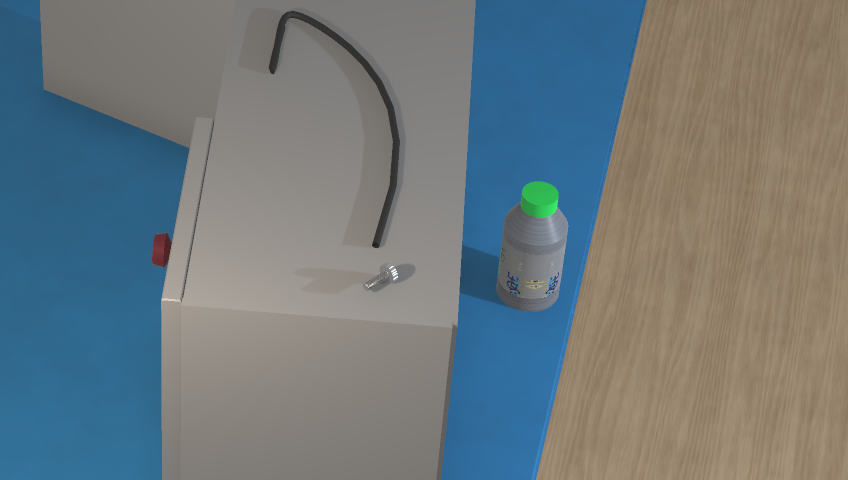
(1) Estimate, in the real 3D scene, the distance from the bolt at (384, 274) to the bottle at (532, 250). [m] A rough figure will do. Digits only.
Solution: 0.3
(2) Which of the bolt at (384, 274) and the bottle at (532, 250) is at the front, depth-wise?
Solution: bolt
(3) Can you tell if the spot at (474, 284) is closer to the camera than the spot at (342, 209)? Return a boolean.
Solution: false
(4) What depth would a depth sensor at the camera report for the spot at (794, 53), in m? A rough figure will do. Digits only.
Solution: 3.7
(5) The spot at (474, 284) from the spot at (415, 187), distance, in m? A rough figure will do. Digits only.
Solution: 0.3
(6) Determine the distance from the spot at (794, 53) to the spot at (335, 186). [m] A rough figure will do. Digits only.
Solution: 2.0
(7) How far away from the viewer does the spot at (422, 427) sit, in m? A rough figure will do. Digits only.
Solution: 1.8
